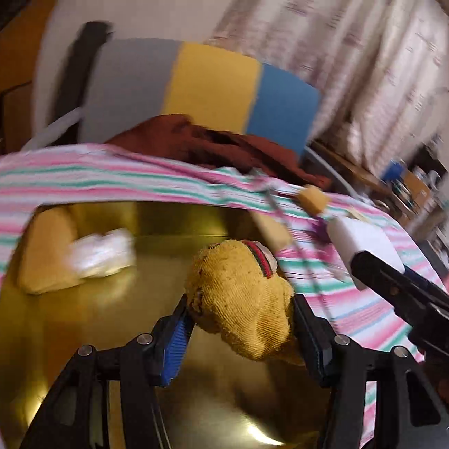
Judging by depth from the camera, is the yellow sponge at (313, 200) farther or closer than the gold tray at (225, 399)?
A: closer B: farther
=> B
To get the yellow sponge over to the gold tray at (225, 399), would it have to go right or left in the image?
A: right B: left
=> B
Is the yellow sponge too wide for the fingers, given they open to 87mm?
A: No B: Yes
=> A
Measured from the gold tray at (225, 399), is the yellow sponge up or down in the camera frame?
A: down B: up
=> B
